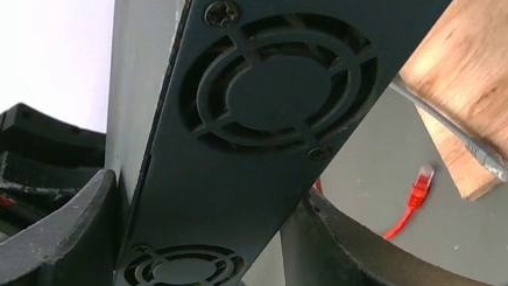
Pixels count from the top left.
[request] What is the remaining forward travel for the fingers to reach the wooden board near (503, 61)?
A: 1.9 inches
B: 7.1 inches
C: 3.6 inches
D: 1.0 inches
[reply] B
[request] Sideways distance, fingertips to the wooden board near (503, 61)?
A: right 9.0 inches
B: left 9.0 inches
[reply] A
